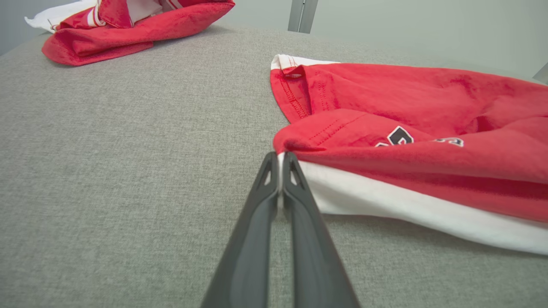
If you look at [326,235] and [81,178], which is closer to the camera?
[326,235]

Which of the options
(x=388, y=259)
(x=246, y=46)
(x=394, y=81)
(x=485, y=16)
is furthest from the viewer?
(x=485, y=16)

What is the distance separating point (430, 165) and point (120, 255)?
0.576ft

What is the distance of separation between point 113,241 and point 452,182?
0.202 m

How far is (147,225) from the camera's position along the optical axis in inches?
4.71

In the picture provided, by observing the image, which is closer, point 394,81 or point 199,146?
point 199,146

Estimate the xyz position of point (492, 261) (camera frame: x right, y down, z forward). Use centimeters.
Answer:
(15.2, 8.1, 13.5)

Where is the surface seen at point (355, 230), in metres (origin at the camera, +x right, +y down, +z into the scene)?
(0.053, 0.055, 0.134)

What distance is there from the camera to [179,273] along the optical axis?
0.109 m

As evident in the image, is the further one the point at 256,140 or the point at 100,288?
the point at 256,140

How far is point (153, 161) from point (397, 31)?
0.805m

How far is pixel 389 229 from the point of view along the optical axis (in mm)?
138

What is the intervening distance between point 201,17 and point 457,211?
33.1 cm

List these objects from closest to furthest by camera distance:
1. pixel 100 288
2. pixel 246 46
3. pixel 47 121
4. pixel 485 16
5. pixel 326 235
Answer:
1. pixel 326 235
2. pixel 100 288
3. pixel 47 121
4. pixel 246 46
5. pixel 485 16

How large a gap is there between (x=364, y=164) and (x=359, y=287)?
0.071 m

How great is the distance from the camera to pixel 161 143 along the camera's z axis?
0.510 feet

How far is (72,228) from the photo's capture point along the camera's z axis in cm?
11.3

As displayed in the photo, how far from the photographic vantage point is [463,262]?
0.434 ft

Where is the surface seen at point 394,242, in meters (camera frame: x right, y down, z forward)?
(0.079, 0.063, 0.134)

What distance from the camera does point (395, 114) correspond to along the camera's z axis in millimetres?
182

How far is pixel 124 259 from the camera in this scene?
108mm

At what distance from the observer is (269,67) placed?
0.247 metres

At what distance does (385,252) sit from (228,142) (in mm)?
131
